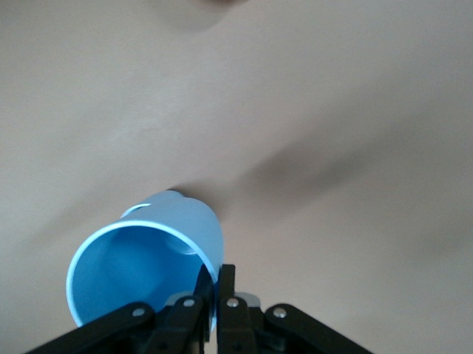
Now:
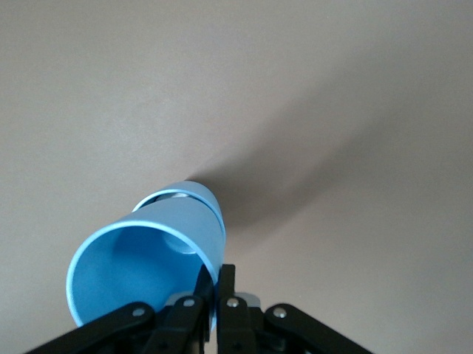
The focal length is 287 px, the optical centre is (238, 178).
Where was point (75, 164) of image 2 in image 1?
[91, 166]
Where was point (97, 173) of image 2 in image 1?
[106, 175]
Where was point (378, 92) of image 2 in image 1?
[317, 146]
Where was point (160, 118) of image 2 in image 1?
[156, 142]
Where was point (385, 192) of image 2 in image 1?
[314, 218]
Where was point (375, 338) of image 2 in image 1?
hidden
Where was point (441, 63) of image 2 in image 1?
[366, 132]
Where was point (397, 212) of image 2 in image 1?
[321, 233]
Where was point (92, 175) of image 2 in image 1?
[103, 175]
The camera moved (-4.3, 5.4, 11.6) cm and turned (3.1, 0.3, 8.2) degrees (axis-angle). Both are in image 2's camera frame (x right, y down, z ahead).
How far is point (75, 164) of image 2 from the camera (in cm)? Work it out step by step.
Same point in image 1: (91, 166)
Lens distortion: small
Without the rotation = (91, 166) rotated by (-3.1, -0.3, -8.2) degrees = (90, 203)
Shift in y = 203 - 164 = 39 px
Pixels from centre = 203 - 178 = 25 px
Depth = (focal length * move down - pixels from centre * move ahead) / shift = (287 * 5.4 - 25 * 11.6) / 39 = (1549.8 - 290) / 39 = 1259.8 / 39 = 32.3 cm
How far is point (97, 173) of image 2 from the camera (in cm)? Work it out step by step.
Same point in image 1: (106, 175)
Lens distortion: small
Without the rotation = (106, 175) rotated by (-3.1, -0.3, -8.2) degrees = (106, 210)
Shift in y = 210 - 173 = 37 px
Pixels from centre = 210 - 178 = 32 px
Depth = (focal length * move down - pixels from centre * move ahead) / shift = (287 * 5.4 - 32 * 11.6) / 37 = (1549.8 - 371.2) / 37 = 1178.6 / 37 = 31.9 cm
